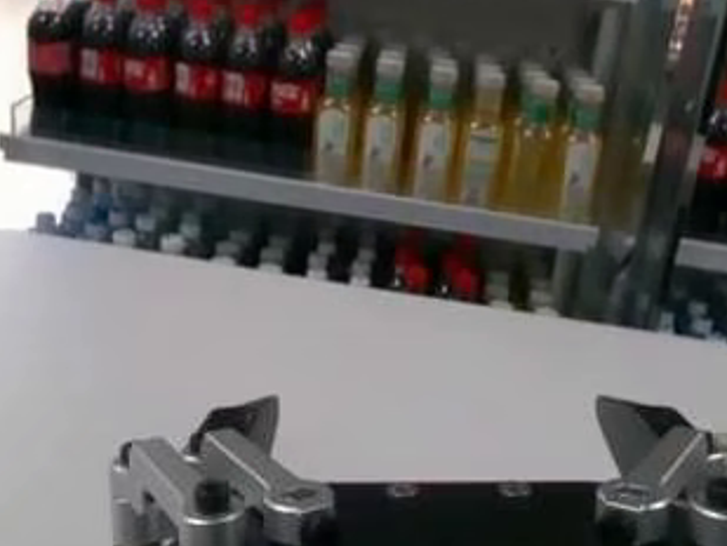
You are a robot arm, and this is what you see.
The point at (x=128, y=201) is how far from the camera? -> 137.0 centimeters
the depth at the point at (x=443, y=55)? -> 119.7 centimeters
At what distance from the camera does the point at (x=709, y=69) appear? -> 93.6 centimeters
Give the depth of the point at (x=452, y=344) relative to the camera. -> 55.2 centimeters
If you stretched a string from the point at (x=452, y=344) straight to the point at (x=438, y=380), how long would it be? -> 5.2 centimeters
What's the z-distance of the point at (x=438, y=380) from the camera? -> 50.5 centimeters
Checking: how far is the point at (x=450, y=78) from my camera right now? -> 110.2 centimeters
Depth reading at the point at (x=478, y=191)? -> 113.9 centimeters
